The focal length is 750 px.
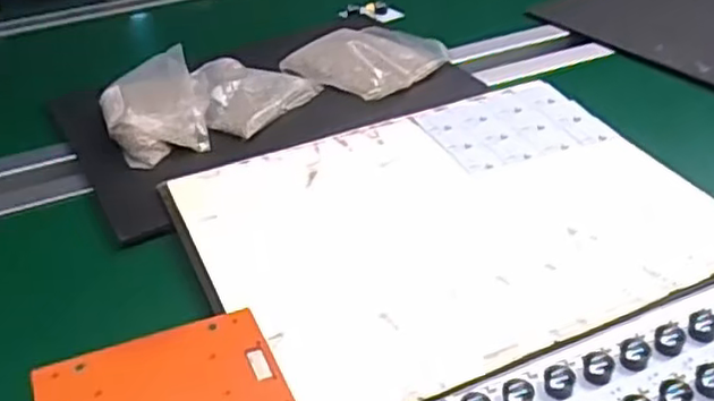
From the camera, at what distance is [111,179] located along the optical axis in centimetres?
81.4

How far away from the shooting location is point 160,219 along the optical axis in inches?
29.30

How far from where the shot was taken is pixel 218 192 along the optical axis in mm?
763

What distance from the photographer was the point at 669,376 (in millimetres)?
557

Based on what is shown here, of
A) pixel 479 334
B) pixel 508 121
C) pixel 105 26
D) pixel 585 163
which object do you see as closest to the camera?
pixel 479 334

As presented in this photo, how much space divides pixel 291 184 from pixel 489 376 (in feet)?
1.02

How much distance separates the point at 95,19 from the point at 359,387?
39.31 inches

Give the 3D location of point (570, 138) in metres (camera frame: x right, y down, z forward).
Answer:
(0.236, -0.068, 0.825)

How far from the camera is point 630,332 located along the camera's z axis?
591mm

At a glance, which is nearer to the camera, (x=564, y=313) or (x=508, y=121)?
(x=564, y=313)

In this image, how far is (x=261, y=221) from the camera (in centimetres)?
73.4

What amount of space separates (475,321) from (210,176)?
0.33 meters

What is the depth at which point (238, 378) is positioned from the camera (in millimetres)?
522

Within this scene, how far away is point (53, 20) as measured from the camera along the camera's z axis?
1.29m

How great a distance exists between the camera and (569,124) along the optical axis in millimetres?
847

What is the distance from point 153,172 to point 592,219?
1.528 feet

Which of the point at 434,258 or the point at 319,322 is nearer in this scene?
the point at 319,322

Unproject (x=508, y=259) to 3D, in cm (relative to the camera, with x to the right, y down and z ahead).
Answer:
(13.6, 5.4, 67.1)

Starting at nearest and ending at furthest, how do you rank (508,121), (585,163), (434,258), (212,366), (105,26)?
(212,366) < (434,258) < (585,163) < (508,121) < (105,26)

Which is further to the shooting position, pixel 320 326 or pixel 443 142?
pixel 443 142

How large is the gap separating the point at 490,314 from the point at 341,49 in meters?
0.47

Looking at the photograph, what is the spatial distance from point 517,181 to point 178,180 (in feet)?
1.15

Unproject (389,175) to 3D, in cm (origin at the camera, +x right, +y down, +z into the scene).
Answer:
(3.4, -2.7, 78.9)
